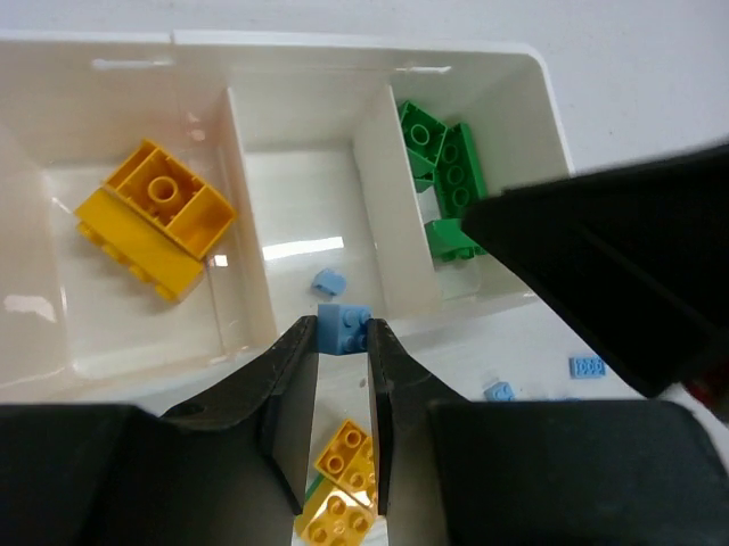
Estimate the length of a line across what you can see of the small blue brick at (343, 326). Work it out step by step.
True size ≈ 1.6 cm
Edge pixels: (342, 353), (345, 305)
Size in pixels = √((345 - 342)² + (353 - 305)²) = 48 px
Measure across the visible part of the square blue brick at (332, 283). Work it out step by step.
True size ≈ 1.9 cm
Edge pixels: (315, 275), (344, 289)
Size in pixels = √((344 - 315)² + (289 - 275)²) = 32 px
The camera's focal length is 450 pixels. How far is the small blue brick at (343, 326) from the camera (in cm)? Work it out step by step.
Depth = focal length × true size / size in pixels = 450 × 1.6 / 48 = 15.0 cm
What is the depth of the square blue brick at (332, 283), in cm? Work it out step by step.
Depth = focal length × true size / size in pixels = 450 × 1.9 / 32 = 26.7 cm
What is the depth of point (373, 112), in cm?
26.4
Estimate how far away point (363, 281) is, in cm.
28.9
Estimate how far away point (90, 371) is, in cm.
23.0
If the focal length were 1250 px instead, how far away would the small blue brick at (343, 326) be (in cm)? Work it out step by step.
Depth = focal length × true size / size in pixels = 1250 × 1.6 / 48 = 41.7 cm
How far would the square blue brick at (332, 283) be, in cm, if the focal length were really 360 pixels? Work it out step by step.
Depth = focal length × true size / size in pixels = 360 × 1.9 / 32 = 21.4 cm
